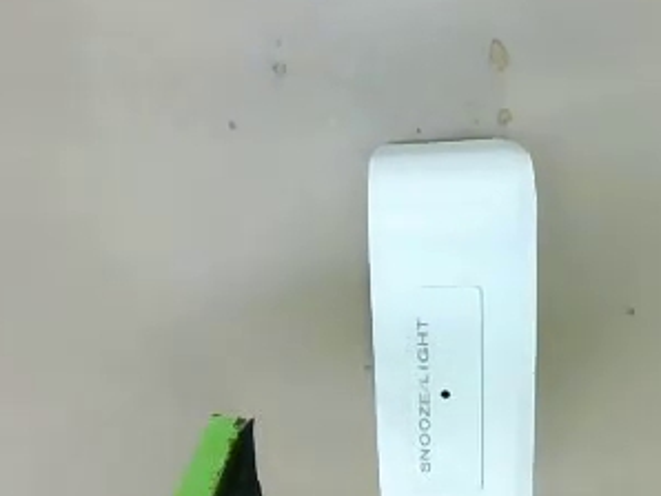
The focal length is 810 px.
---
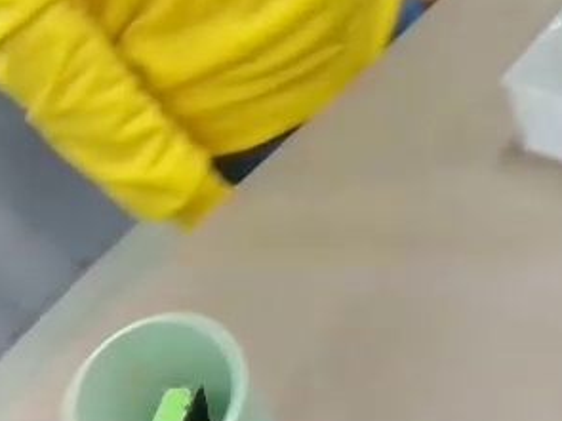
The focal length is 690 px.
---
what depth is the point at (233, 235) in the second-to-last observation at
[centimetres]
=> ~29.3 cm.
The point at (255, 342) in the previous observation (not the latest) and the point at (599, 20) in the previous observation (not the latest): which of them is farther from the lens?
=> The point at (255, 342) in the previous observation (not the latest).
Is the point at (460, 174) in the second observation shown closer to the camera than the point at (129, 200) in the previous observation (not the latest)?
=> No.
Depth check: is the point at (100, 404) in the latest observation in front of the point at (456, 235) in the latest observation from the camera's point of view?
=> Yes.
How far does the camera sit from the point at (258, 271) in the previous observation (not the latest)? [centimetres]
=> ~29.5 cm.
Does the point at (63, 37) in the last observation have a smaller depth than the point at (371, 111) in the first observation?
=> No.
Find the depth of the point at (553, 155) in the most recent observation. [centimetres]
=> ~52.7 cm.
